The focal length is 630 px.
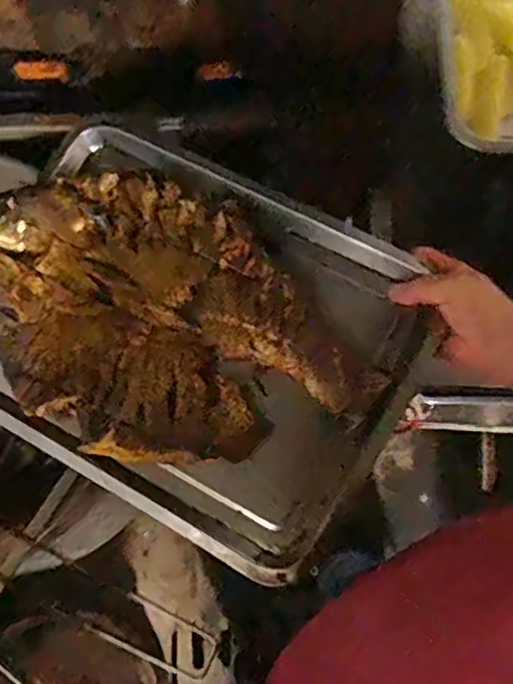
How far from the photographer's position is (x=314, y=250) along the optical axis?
0.563m

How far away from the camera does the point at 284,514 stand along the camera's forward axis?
50.0 centimetres

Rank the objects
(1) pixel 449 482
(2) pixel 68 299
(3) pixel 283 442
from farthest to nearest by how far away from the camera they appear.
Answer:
(2) pixel 68 299
(3) pixel 283 442
(1) pixel 449 482

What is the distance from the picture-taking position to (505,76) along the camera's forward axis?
1.979 ft

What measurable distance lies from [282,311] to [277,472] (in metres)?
0.134

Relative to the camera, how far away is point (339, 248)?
0.561 m

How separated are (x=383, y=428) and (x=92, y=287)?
0.934 feet

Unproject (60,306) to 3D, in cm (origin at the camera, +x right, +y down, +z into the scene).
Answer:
(-17.2, -2.9, 56.6)

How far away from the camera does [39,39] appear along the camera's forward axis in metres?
0.698

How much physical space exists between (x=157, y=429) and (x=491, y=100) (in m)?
0.421

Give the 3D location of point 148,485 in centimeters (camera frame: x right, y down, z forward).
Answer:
(-8.9, 11.9, 51.8)

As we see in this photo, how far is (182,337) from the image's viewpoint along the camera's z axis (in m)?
0.544

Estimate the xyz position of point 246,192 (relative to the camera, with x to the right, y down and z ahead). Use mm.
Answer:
(-8, -131, 576)

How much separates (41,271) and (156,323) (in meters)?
0.117

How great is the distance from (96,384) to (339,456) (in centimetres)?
21.3

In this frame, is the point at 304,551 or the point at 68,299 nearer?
the point at 304,551

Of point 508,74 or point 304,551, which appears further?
point 508,74

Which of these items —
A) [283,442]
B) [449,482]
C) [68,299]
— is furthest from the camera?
[68,299]

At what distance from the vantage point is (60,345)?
553mm

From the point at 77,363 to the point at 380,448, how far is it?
264mm

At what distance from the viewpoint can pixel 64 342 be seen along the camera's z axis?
55.4 cm

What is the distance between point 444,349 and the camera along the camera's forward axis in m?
0.510

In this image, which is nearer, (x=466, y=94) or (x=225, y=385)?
(x=225, y=385)
